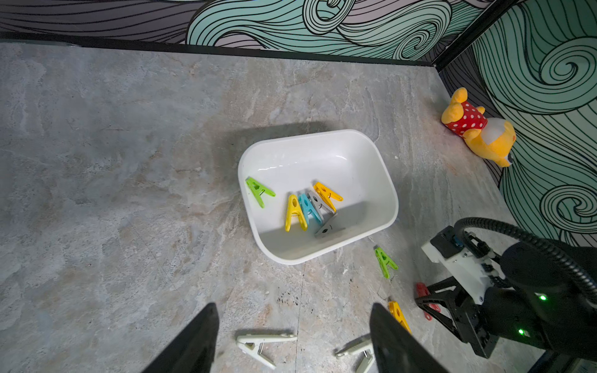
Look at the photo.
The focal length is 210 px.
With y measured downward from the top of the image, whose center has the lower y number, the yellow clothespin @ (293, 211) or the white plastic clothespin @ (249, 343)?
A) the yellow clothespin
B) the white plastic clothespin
A
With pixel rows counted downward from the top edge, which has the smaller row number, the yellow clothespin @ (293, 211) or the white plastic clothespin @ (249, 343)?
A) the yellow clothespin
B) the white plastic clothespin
A
